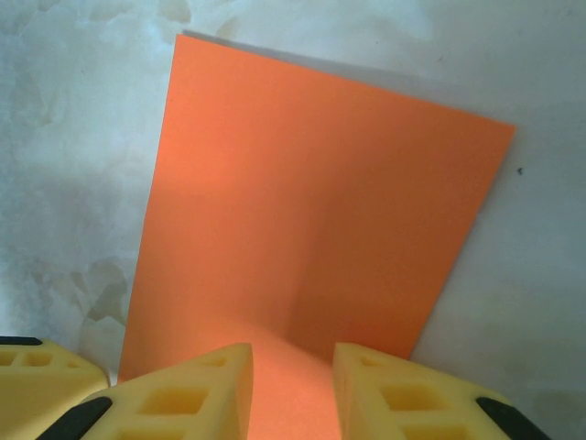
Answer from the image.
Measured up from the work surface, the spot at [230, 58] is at 0.0 in.
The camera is 3.3 in above the work surface.
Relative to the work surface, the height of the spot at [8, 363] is 1.0 in.
